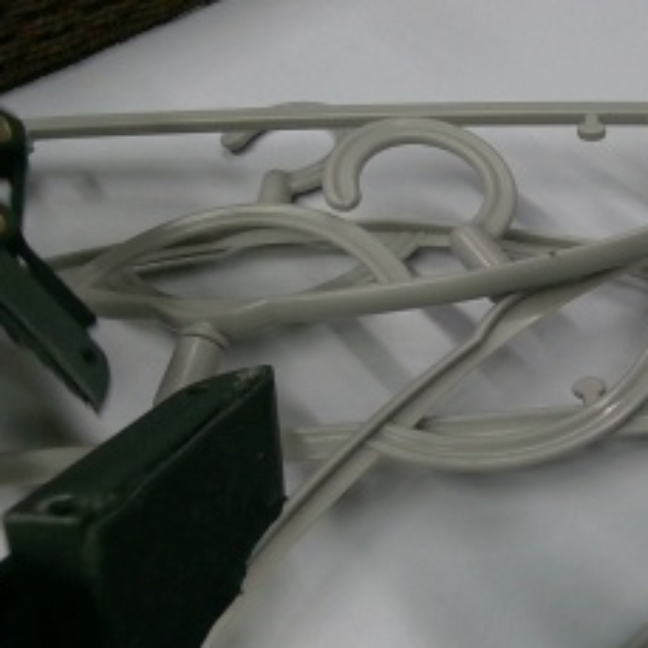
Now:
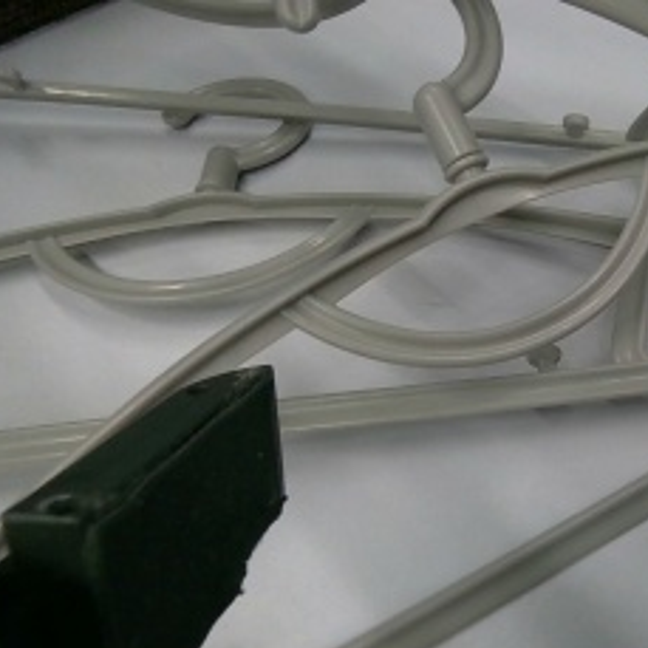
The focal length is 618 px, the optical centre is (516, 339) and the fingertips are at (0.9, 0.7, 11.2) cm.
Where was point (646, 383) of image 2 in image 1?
out of view
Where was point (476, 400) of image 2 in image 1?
[526, 433]
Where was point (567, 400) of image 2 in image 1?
[612, 433]
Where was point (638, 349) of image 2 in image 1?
out of view
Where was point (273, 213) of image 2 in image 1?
[325, 238]
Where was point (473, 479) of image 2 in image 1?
[524, 511]
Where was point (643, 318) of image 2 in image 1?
out of view
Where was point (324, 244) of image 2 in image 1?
[375, 269]
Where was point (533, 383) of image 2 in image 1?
[580, 416]
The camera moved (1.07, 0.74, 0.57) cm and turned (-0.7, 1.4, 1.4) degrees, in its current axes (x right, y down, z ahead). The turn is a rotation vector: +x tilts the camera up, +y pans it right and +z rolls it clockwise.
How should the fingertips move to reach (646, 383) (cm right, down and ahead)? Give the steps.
Same point in image 1: out of view, so can't triangulate
Depth ≈ 18.1 cm
Right of the camera = (x - centre x) × depth / focal length = (646 - 516) × 18.1 / 618 = 3.8 cm
Down from the camera = (y - centre y) × depth / focal length = (383 - 339) × 18.1 / 618 = 1.3 cm
From the fingertips = (right, down, depth) - fingertips = (3.8, 1.3, 18.1) - (0.9, 0.7, 11.2) = (2.9, 0.6, 6.9) cm
Between the fingers? no
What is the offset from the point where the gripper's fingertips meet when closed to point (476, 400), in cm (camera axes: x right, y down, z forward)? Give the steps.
Same point in image 1: (526, 433)
Lens distortion: small
With the camera's turn undone = (526, 433) rotated by (0.7, -1.4, -1.4) degrees = (513, 425)
Shift in x = 513 - 476 = 37 px
Pixels from centre = 513 - 516 = -3 px
Depth = (focal length × move right - pixels from centre × move ahead) / shift = (618 × 1.07 - (-3) × 0.57) / 37 = (661.26 - (-1.71)) / 37 = 662.97 / 37 = 17.9 cm
Right of the camera = (x - centre x) × depth / focal length = (476 - 516) × 17.9 / 618 = -1.2 cm
Down from the camera = (y - centre y) × depth / focal length = (400 - 339) × 17.9 / 618 = 1.8 cm
From the fingertips = (right, down, depth) - fingertips = (-1.2, 1.8, 17.9) - (0.9, 0.7, 11.2) = (-2.1, 1.1, 6.7) cm
Between the fingers? no
